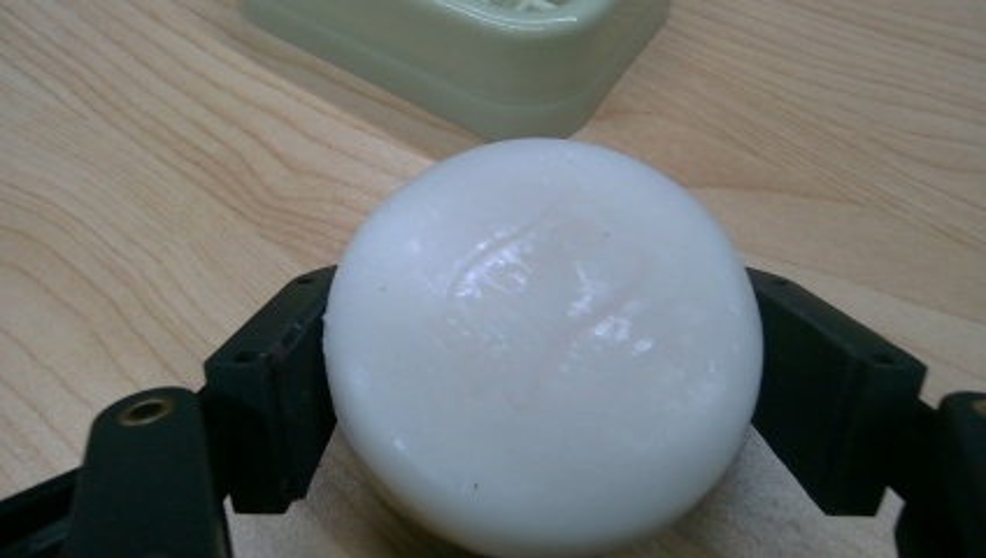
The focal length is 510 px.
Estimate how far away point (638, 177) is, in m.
0.08
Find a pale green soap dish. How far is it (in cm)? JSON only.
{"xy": [512, 63], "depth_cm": 11.0}
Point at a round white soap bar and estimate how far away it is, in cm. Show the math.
Location: (542, 319)
Edges: (326, 347), (761, 347)
Size in the image = 761 - 326 = 435 px
Actual size: about 6.3 cm
Depth = focal length * actual size / size in the image = 510 * 6.3 / 435 = 7.4 cm
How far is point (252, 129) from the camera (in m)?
0.14
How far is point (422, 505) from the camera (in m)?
0.07
